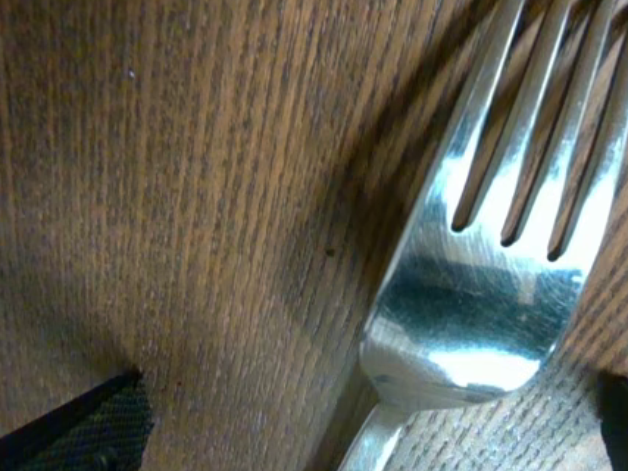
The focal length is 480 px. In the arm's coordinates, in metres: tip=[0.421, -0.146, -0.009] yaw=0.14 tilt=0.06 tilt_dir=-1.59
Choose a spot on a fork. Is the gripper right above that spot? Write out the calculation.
Fork: pixel (480, 292)
Going straight down, the gripper lands at: (371, 401)
Offset right in the picture ~ 0.014 m
Offset up in the picture ~ 0.037 m
Picture right, in the arm's axes = (cos(yaw), sin(yaw)) = (cos(0.14), sin(0.14)) = (0.990, 0.140)
Picture up, in the arm's axes = (-sin(yaw), cos(yaw)) = (-0.140, 0.990)
Move = offset right * picture right + offset up * picture up = 0.014 * (0.990, 0.140) + 0.037 * (-0.140, 0.990) = (0.009, 0.039) m
Goal = tip + move = (0.421, -0.146) + (0.009, 0.039) = (0.430, -0.107) m
Distance to move = sqrt(0.009**2 + 0.039**2) = 0.040 m
Lined up (within 0.02 m)? 0.040 >= 0.02, so no
